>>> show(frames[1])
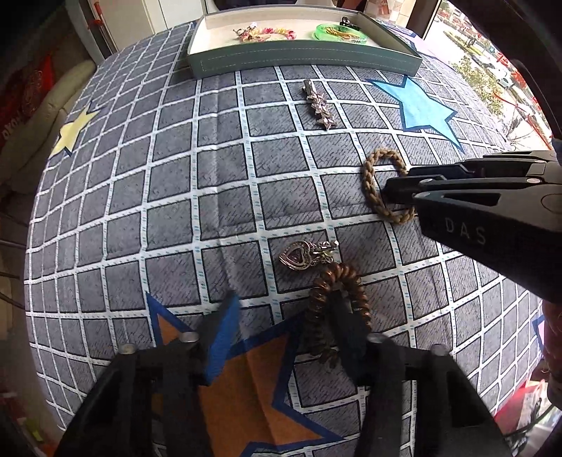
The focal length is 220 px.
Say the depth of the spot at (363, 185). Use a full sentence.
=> The distance from the camera to the spot at (363, 185) is 145 millimeters.
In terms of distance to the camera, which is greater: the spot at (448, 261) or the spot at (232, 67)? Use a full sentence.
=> Comparing how far the spot at (448, 261) and the spot at (232, 67) are from the camera, the farther is the spot at (232, 67).
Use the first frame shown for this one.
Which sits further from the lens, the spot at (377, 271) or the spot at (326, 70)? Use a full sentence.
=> As for the spot at (326, 70) and the spot at (377, 271), the farther away is the spot at (326, 70).
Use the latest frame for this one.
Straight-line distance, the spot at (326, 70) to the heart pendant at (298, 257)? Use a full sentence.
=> The heart pendant at (298, 257) lies at a distance from the spot at (326, 70) of about 212 millimeters.
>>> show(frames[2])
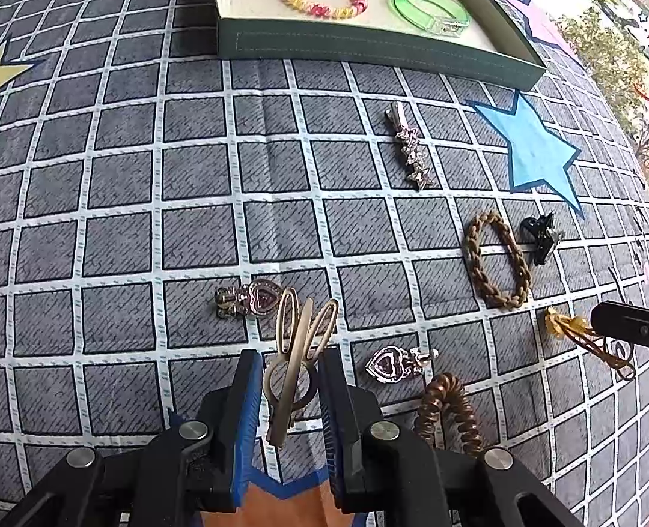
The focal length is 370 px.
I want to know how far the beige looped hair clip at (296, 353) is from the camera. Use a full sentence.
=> Looking through the camera, the beige looped hair clip at (296, 353) is about 127 millimeters away.
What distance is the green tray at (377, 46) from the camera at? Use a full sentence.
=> Judging by eye, the green tray at (377, 46) is 233 millimeters from the camera.
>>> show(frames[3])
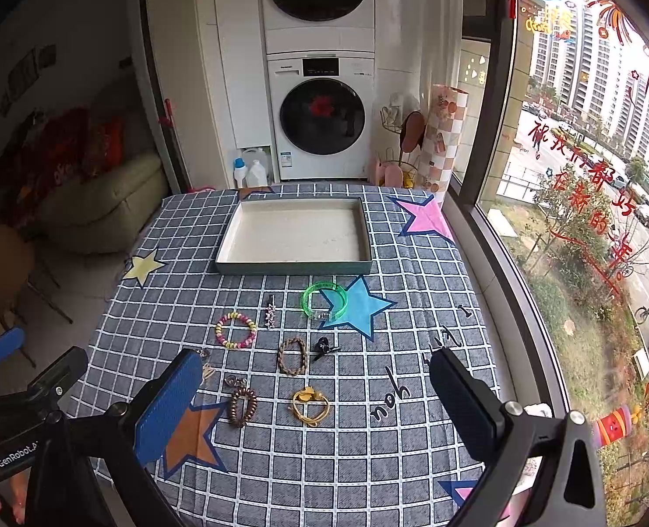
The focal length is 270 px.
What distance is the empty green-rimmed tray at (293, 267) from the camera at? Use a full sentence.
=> Looking through the camera, the empty green-rimmed tray at (293, 267) is about 481 millimeters away.
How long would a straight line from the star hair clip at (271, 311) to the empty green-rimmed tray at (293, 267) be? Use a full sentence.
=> The distance separating the star hair clip at (271, 311) and the empty green-rimmed tray at (293, 267) is roughly 92 millimeters.
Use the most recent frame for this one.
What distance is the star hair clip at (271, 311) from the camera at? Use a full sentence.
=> From the lens, the star hair clip at (271, 311) is about 436 millimeters away.
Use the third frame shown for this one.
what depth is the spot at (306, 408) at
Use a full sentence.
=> The spot at (306, 408) is at a depth of 332 millimeters.
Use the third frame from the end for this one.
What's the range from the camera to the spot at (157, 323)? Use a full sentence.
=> The distance from the camera to the spot at (157, 323) is 118 millimeters.
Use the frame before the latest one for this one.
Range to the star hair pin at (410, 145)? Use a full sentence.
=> From the lens, the star hair pin at (410, 145) is about 220 millimeters away.
